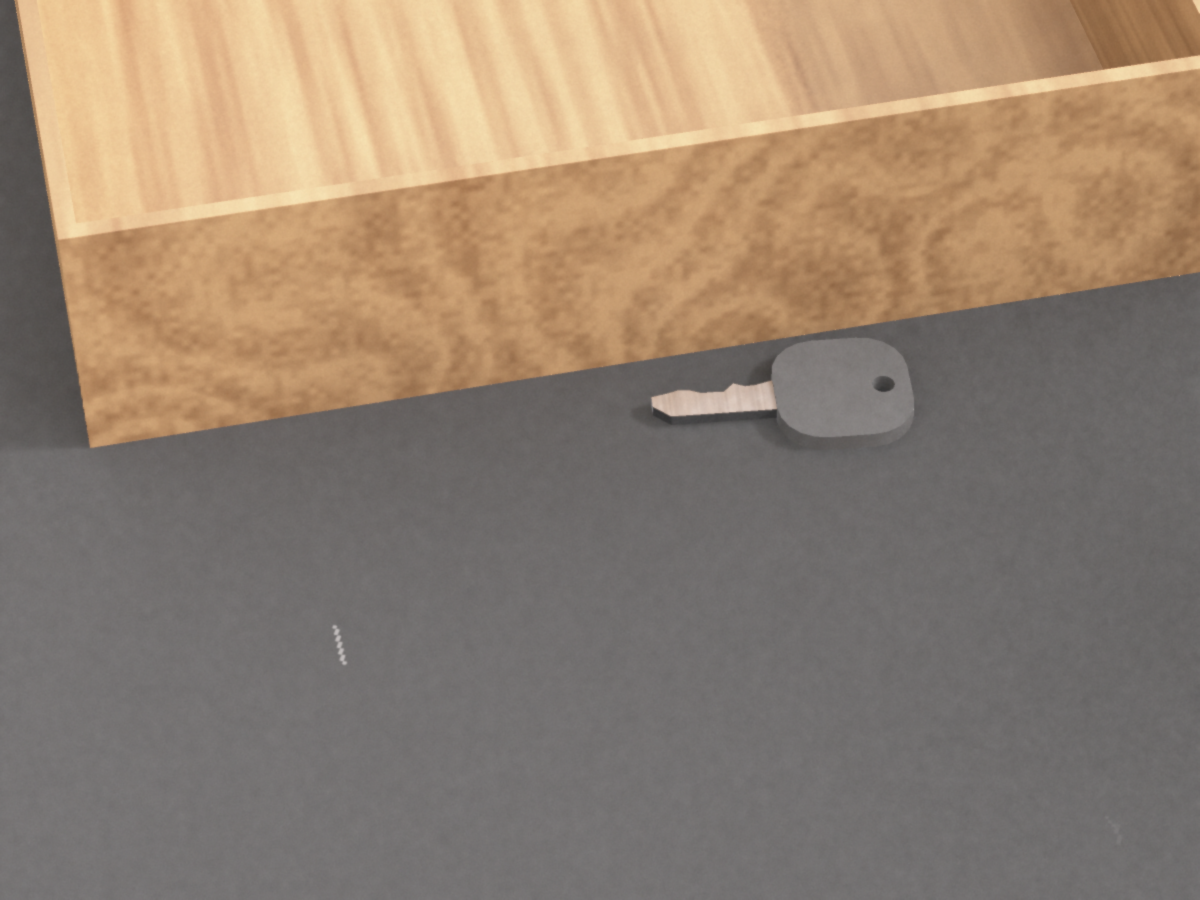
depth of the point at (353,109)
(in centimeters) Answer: 69.3 cm
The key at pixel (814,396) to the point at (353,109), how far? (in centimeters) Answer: 11.5 cm
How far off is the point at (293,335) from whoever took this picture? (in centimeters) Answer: 62.6 cm
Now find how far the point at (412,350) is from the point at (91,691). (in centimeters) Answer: 8.5 cm
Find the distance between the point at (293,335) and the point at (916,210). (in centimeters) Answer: 11.1 cm
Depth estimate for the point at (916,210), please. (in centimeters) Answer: 63.7 cm
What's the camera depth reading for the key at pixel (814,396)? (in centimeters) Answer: 63.8 cm
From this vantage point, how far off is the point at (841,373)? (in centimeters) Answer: 64.2 cm
